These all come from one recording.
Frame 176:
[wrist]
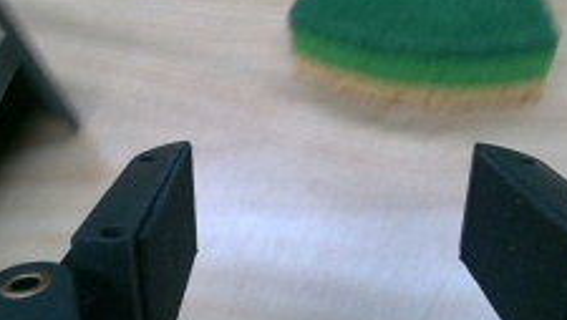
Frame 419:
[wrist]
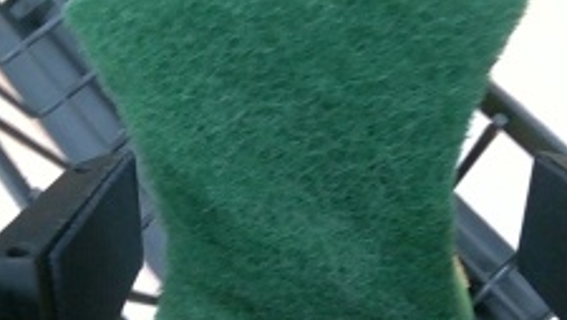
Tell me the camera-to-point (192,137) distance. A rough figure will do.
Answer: 4 in.
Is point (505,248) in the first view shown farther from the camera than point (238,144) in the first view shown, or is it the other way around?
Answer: Point (238,144) in the first view shown.
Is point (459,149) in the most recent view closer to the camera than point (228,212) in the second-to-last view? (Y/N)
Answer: Y.
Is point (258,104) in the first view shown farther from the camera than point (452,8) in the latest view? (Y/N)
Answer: Y.
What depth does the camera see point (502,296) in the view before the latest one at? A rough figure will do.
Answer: 4 in.
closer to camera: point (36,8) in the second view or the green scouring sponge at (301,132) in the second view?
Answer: The green scouring sponge at (301,132) in the second view.
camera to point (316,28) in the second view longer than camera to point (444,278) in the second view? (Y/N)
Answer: N.
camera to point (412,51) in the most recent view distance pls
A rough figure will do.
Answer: 4 in.
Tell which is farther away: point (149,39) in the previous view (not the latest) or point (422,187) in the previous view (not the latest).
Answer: Point (149,39) in the previous view (not the latest).
